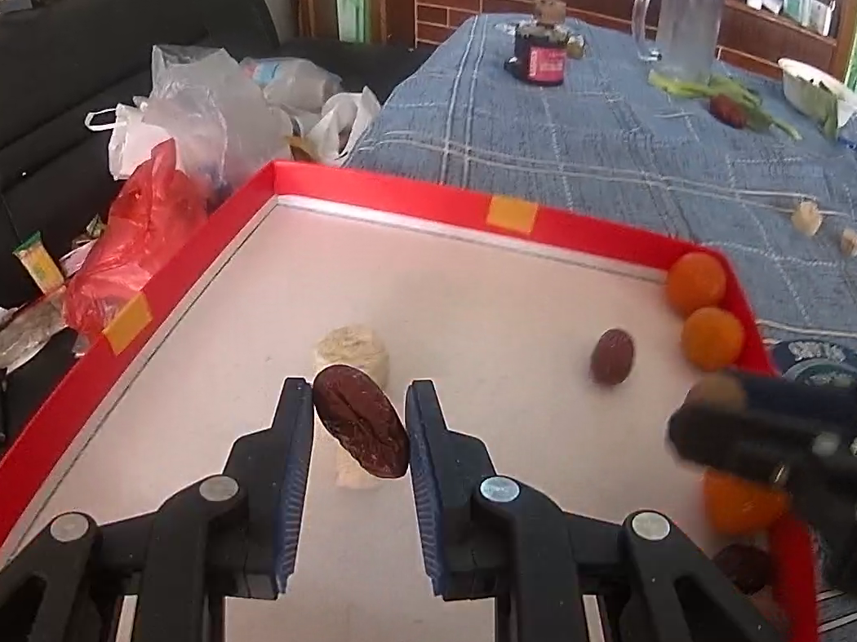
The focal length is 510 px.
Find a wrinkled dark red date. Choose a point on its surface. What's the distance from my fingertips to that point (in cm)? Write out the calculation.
Where the fingertips would meet: at (358, 395), depth ~ 13.1 cm
Wrinkled dark red date: at (357, 412), depth ~ 11.4 cm
Forward = object depth - fingertip depth = 11.4 - 13.1 = -1.7 cm
Right of the fingertips ~ 0.0 cm
Down from the fingertips ~ 0.0 cm
Straight-line distance = sqrt(forward**2 + right**2 + down**2) = sqrt((-1.7)**2 + 0.0**2 + 0.0**2) = 1.7 cm
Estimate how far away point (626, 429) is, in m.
0.169
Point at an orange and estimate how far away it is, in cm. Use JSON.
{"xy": [697, 280], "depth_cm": 20.6}
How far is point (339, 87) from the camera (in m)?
1.060
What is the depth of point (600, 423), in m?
0.171
